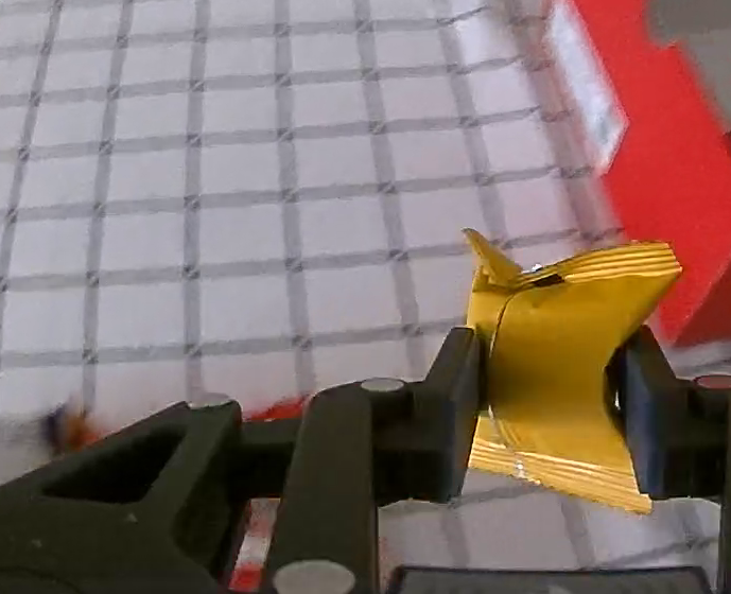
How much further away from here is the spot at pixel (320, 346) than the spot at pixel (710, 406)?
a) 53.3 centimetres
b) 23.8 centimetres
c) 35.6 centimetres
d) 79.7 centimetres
b
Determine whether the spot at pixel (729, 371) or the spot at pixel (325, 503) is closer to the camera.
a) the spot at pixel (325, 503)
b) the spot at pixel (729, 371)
a
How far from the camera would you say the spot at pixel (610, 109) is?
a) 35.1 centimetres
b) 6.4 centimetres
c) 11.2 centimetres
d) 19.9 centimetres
a
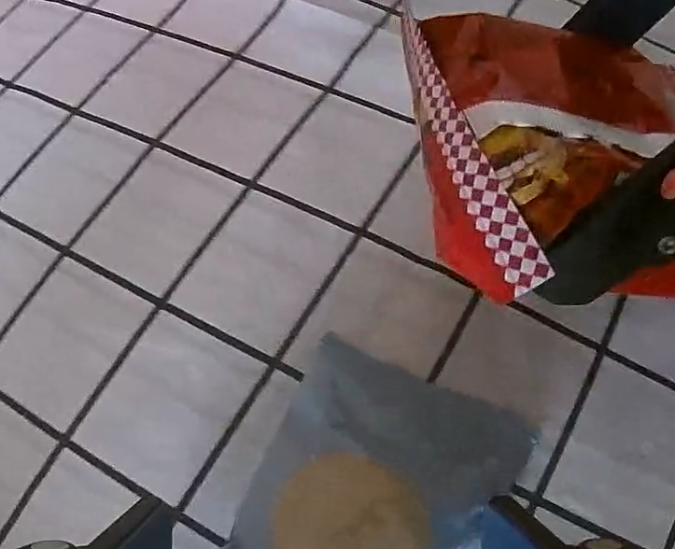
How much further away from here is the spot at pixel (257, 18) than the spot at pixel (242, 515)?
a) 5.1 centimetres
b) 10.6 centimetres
b
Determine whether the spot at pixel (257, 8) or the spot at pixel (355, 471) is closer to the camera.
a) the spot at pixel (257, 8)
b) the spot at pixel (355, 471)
b
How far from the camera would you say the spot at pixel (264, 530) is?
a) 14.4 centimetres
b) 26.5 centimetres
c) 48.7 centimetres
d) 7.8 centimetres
a
